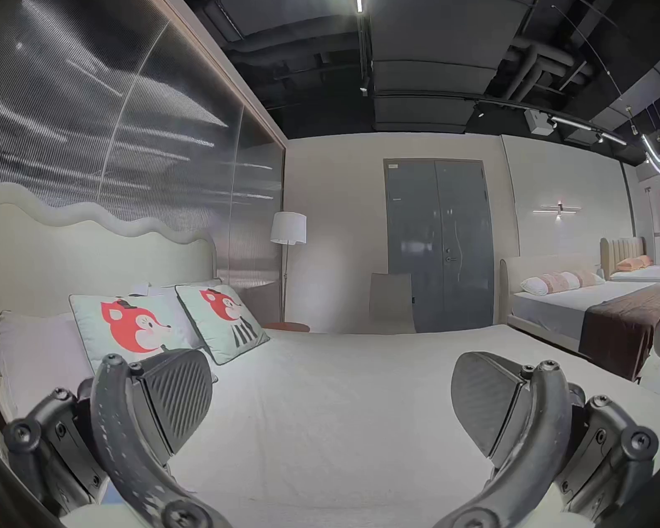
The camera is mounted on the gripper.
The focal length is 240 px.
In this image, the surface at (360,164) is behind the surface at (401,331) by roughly 1.28 metres.
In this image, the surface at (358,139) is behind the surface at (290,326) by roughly 0.96 metres.
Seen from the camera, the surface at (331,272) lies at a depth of 2.99 metres.
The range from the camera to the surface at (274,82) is 2.90 metres.
